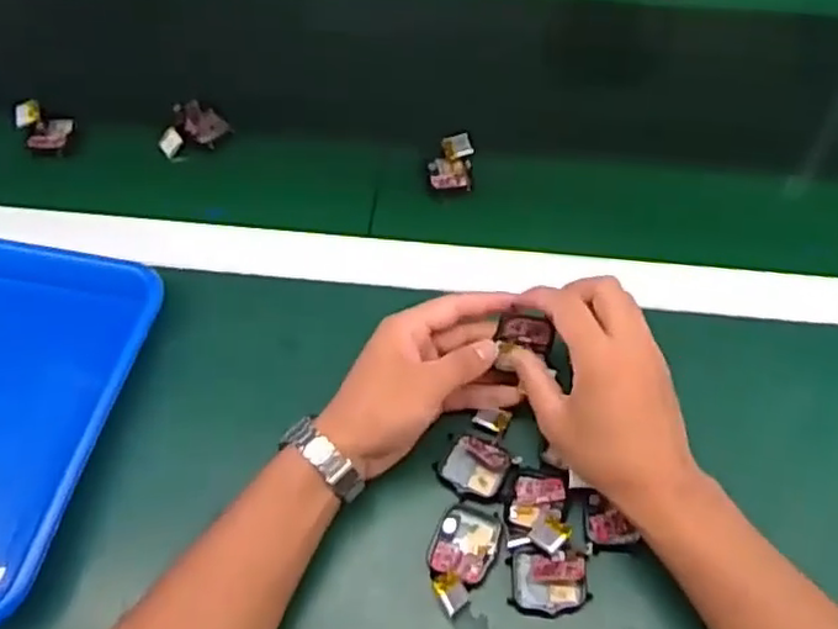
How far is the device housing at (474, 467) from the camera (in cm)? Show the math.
Endpoints: (439, 463), (501, 490)
True span: about 4.3 cm
Span in the image = sqrt((501 - 439)^2 + (490 - 463)^2) = 68 px
Focal length: about 780 px
Depth = focal length * true span / span in the image = 780 * 4.3 / 68 = 49.3 cm
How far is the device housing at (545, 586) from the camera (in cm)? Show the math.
Endpoints: (511, 583), (587, 583)
True span: about 4.5 cm
Span in the image = 587 - 511 = 76 px
Depth = focal length * true span / span in the image = 780 * 4.5 / 76 = 46.2 cm
